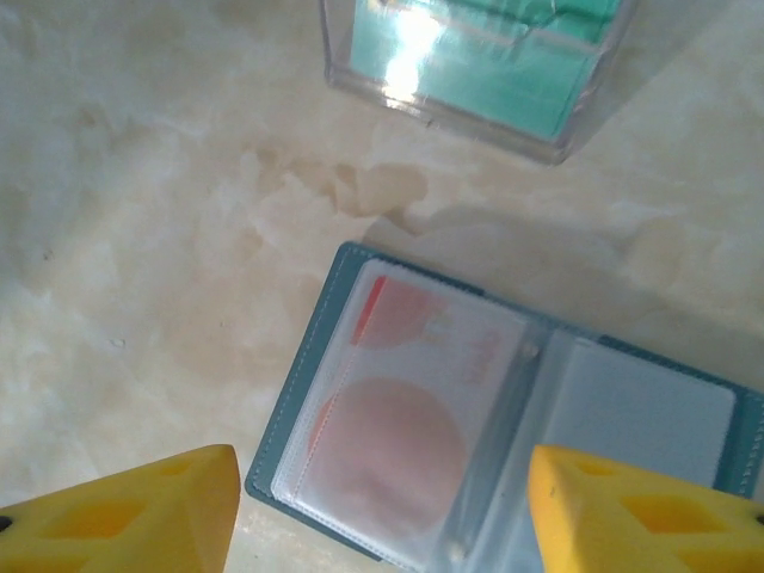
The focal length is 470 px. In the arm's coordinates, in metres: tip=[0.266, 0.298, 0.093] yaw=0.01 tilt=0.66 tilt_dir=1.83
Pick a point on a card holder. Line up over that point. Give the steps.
Card holder: at (512, 436)
Spot straight below the gripper: (423, 432)
Error right in the picture ≈ 0.030 m
Error up in the picture ≈ -0.001 m
Picture right, in the arm's axes = (cos(yaw), sin(yaw)) = (cos(0.01), sin(0.01)) = (1.000, 0.010)
Picture up, in the arm's axes = (-sin(yaw), cos(yaw)) = (-0.010, 1.000)
Move = error right * picture right + error up * picture up = 0.030 * (1.000, 0.010) + (-0.001) * (-0.010, 1.000) = (0.030, -0.001) m
Goal = tip + move = (0.266, 0.298) + (0.030, -0.001) = (0.296, 0.297) m
Length of the move = sqrt(0.030^2 + (-0.001)^2) = 0.030 m
Already lined up (within 0.02 m)? 0.030 >= 0.02, so no
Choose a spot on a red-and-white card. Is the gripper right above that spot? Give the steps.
Red-and-white card: at (388, 417)
Spot straight below the gripper: (423, 432)
Error right in the picture ≈ -0.012 m
Error up in the picture ≈ 0.005 m
Picture right, in the arm's axes = (cos(yaw), sin(yaw)) = (cos(0.01), sin(0.01)) = (1.000, 0.010)
Picture up, in the arm's axes = (-sin(yaw), cos(yaw)) = (-0.010, 1.000)
Move = error right * picture right + error up * picture up = -0.012 * (1.000, 0.010) + 0.005 * (-0.010, 1.000) = (-0.012, 0.005) m
Goal = tip + move = (0.266, 0.298) + (-0.012, 0.005) = (0.254, 0.303) m
Length of the move = sqrt((-0.012)^2 + 0.005^2) = 0.013 m
Lined up (within 0.02 m)? 0.013 < 0.02, so yes
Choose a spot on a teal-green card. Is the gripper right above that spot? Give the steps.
Teal-green card: at (490, 60)
Spot straight below the gripper: (423, 432)
Error right in the picture ≈ 0.029 m
Error up in the picture ≈ 0.128 m
Picture right, in the arm's axes = (cos(yaw), sin(yaw)) = (cos(0.01), sin(0.01)) = (1.000, 0.010)
Picture up, in the arm's axes = (-sin(yaw), cos(yaw)) = (-0.010, 1.000)
Move = error right * picture right + error up * picture up = 0.029 * (1.000, 0.010) + 0.128 * (-0.010, 1.000) = (0.028, 0.128) m
Goal = tip + move = (0.266, 0.298) + (0.028, 0.128) = (0.294, 0.426) m
Length of the move = sqrt(0.028^2 + 0.128^2) = 0.131 m
Lined up (within 0.02 m)? 0.131 >= 0.02, so no
